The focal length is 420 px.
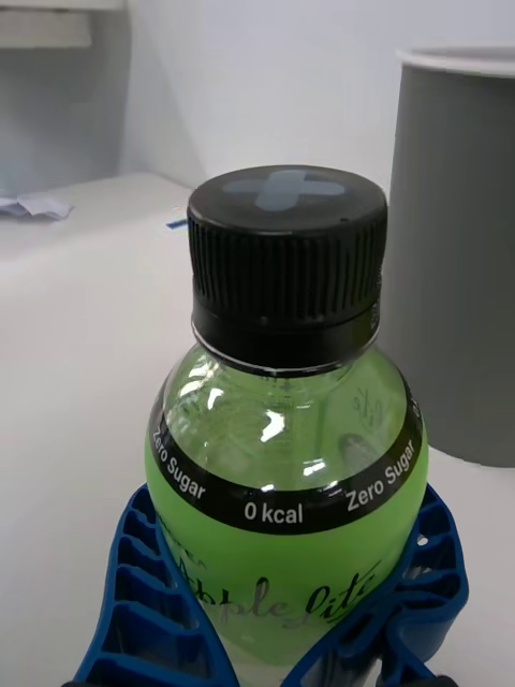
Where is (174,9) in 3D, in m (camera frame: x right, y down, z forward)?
(-0.114, -0.469, 0.582)

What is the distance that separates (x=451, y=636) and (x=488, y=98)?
0.255 metres

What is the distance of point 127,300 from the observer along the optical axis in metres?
0.468

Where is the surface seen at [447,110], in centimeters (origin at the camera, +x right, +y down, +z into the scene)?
(8.8, -10.8, 19.1)

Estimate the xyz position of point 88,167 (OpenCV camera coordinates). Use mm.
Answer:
(-407, -429, 1015)

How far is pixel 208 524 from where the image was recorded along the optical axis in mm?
97

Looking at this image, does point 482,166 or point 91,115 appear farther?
point 91,115

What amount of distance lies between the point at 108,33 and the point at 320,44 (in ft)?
1.553

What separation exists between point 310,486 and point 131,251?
1.729ft

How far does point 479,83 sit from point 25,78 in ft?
4.135

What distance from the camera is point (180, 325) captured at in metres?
0.430

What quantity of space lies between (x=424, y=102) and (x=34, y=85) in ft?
3.863

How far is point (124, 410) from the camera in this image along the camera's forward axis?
33.6 cm

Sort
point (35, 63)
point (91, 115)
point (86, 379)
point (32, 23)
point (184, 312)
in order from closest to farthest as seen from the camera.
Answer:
point (86, 379) → point (184, 312) → point (32, 23) → point (91, 115) → point (35, 63)

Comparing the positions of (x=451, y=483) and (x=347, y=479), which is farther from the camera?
(x=451, y=483)

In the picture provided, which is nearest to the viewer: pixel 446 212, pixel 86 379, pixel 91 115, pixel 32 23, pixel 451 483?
pixel 446 212

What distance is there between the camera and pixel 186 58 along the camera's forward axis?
60.9 cm

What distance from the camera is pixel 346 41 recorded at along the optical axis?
423 mm

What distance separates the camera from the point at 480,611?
0.727 ft

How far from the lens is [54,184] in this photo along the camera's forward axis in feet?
4.095

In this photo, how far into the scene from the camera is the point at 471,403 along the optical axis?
0.266 m

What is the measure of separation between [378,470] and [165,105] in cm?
75.4

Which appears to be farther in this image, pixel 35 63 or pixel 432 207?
pixel 35 63
